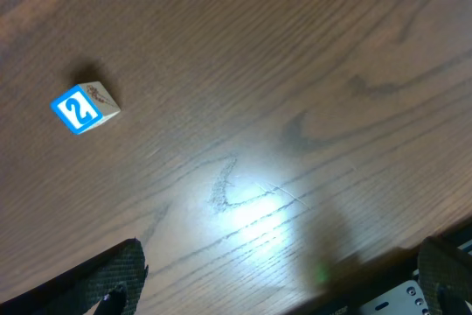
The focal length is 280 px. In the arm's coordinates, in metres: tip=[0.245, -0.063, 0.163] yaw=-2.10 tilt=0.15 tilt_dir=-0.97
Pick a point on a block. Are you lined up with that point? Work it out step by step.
Block: at (86, 106)
Where the gripper would land: (266, 138)
Gap right in the picture: about -0.139 m
Gap up in the picture: about 0.034 m
Picture right, in the arm's axes = (cos(yaw), sin(yaw)) = (cos(-2.10), sin(-2.10)) = (-0.505, -0.863)
Picture up, in the arm's axes = (-sin(yaw), cos(yaw)) = (0.863, -0.505)
Move = gap right * picture right + gap up * picture up = -0.139 * (-0.505, -0.863) + 0.034 * (0.863, -0.505) = (0.100, 0.103) m
New position = tip + move = (0.245, -0.063) + (0.100, 0.103) = (0.345, 0.040) m
Distance to move = sqrt(0.100^2 + 0.103^2) = 0.144 m
Lined up (within 0.02 m)? 0.144 >= 0.02, so no
